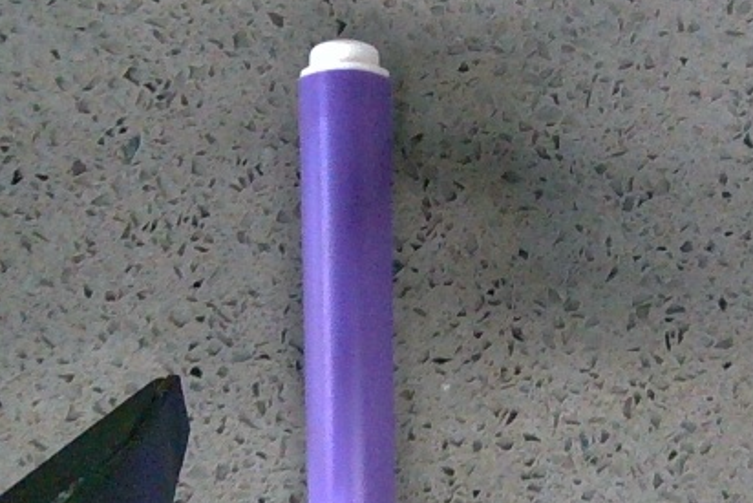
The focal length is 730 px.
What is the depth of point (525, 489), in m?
0.138
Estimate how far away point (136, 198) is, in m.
0.133
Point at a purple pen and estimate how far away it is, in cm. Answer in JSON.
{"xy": [344, 86], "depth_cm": 12.0}
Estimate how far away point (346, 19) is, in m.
0.134
